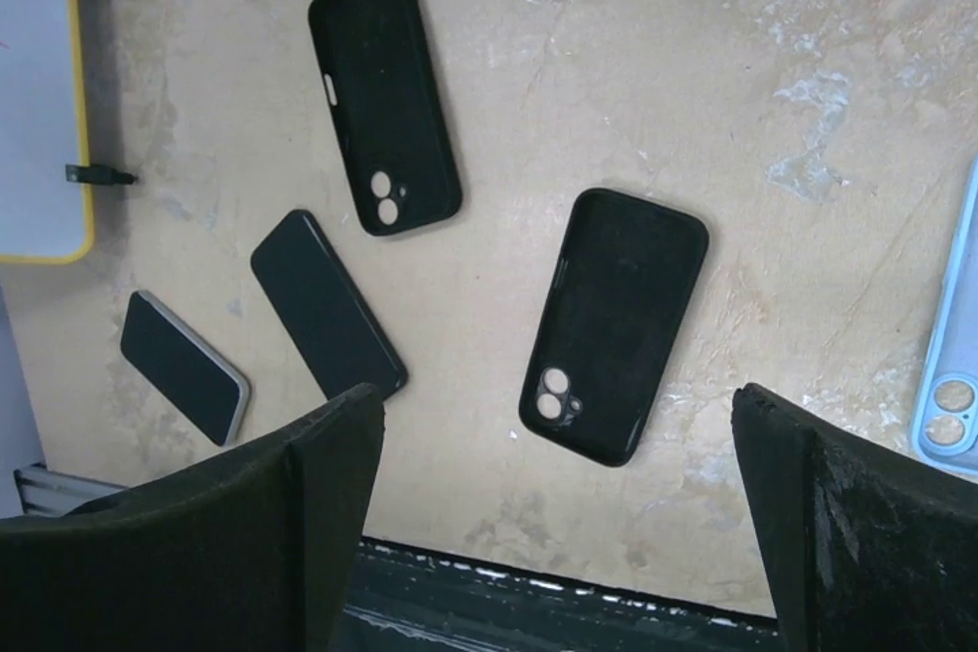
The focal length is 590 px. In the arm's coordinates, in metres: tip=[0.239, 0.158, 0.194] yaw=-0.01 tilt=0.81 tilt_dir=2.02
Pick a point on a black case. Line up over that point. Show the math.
Black case: at (635, 245)
Spot straight below the gripper: (707, 304)
Error right in the picture ≈ -0.039 m
Error up in the picture ≈ 0.031 m
Picture right, in the arm's axes = (cos(yaw), sin(yaw)) = (cos(-0.01), sin(-0.01)) = (1.000, -0.010)
Picture up, in the arm's axes = (-sin(yaw), cos(yaw)) = (0.010, 1.000)
Move = error right × picture right + error up × picture up = -0.039 × (1.000, -0.010) + 0.031 × (0.010, 1.000) = (-0.039, 0.031) m
Goal = tip + move = (0.239, 0.158) + (-0.039, 0.031) = (0.200, 0.189) m
Distance to move = √((-0.039)² + 0.031²) = 0.050 m
Lined up before the move (within 0.02 m)? 0.050 ≥ 0.02, so no
